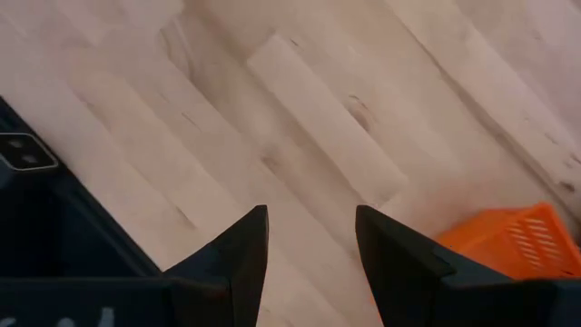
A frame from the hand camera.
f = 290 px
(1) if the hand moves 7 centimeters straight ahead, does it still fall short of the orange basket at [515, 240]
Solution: Yep
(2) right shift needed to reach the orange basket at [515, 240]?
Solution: Yep
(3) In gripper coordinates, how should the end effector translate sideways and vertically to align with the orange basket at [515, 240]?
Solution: Right: 17.9 centimeters; down: 9.0 centimeters
